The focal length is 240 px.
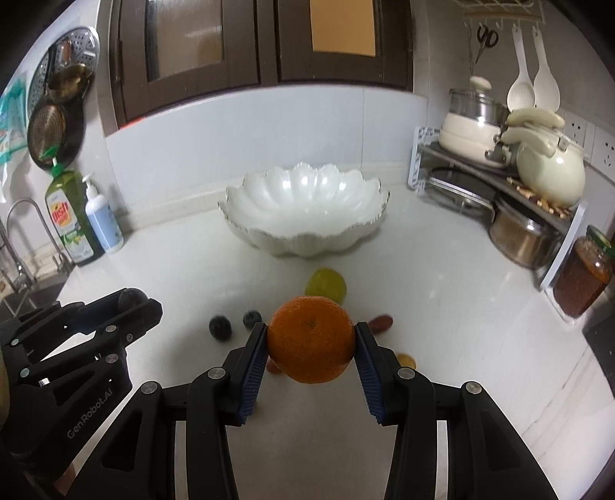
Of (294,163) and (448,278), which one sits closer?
(448,278)

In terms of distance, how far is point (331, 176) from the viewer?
0.479m

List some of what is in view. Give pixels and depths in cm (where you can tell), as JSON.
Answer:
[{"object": "white scalloped ceramic bowl", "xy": [246, 227]}, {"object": "white countertop", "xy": [442, 327], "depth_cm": 24.9}, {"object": "round yellow-green fruit", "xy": [327, 287], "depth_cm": 25.8}, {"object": "green lid", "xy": [600, 242]}, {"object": "round orange citrus fruit", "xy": [311, 339], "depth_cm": 9.9}, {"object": "steel pot", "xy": [523, 235]}]

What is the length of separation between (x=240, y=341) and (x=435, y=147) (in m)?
0.529

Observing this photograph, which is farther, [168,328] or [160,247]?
[160,247]

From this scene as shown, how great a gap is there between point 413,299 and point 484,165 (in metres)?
0.314

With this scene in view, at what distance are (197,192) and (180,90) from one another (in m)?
0.257

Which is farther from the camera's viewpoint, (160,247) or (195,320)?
(160,247)

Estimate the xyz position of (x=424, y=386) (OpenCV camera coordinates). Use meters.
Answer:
(0.038, 0.040, 0.065)

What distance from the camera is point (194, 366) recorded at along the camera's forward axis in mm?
223

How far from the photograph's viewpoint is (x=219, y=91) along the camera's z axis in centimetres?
40.1

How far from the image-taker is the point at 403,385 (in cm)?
6.7

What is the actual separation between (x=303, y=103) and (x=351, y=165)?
0.192 m

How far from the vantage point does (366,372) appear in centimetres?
8.6

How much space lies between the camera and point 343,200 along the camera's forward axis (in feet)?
1.503

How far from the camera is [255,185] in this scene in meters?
0.458

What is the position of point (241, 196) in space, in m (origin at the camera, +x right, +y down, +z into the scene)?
(-0.134, -0.130, 0.429)

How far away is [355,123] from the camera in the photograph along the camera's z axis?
0.466 metres
